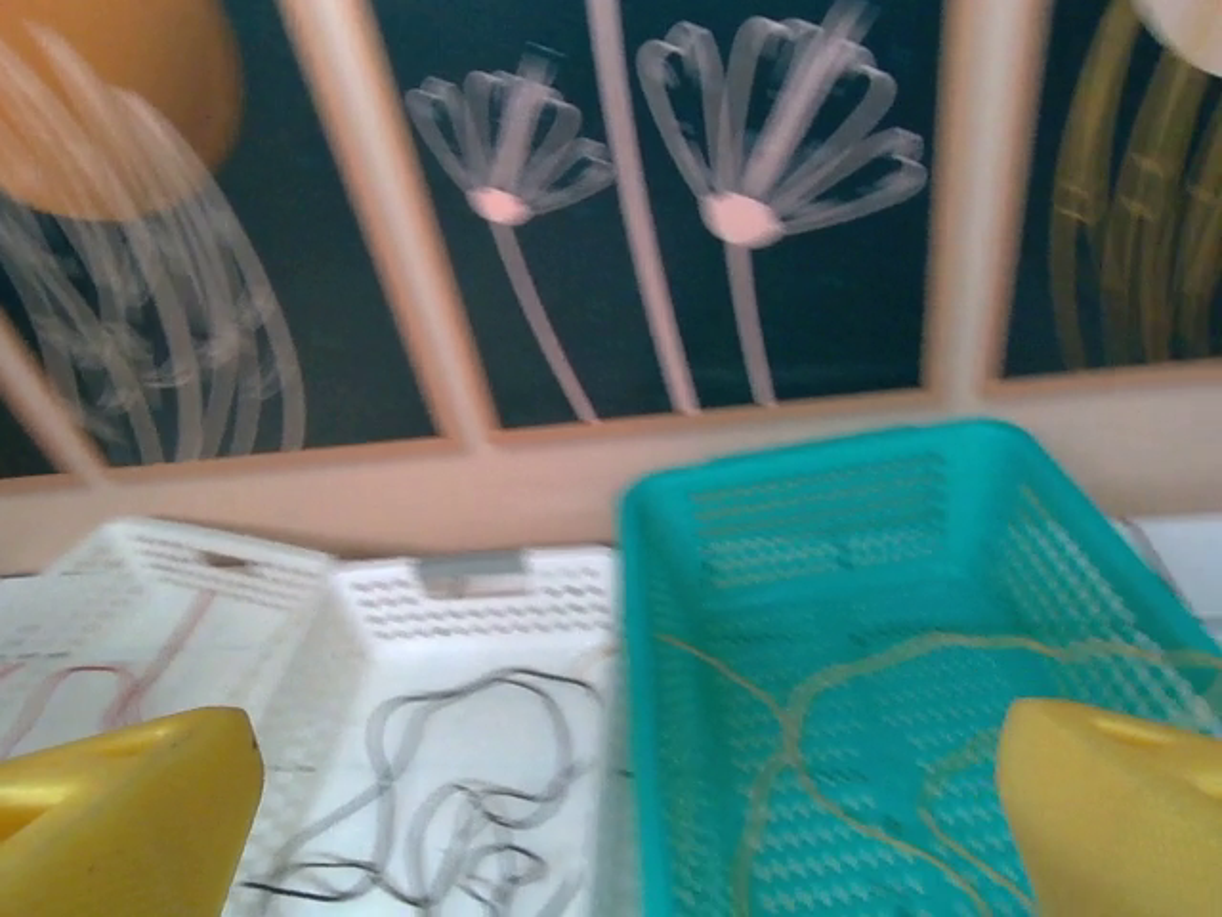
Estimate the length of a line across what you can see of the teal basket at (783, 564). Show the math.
Actual size ≈ 25.2 cm
Opposite edges: (630, 683), (1163, 660)
Size in pixels = √((1163 − 630)² + (683 − 660)²) = 533 px
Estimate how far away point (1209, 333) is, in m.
0.469
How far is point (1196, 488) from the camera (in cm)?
53.5
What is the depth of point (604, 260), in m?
0.481
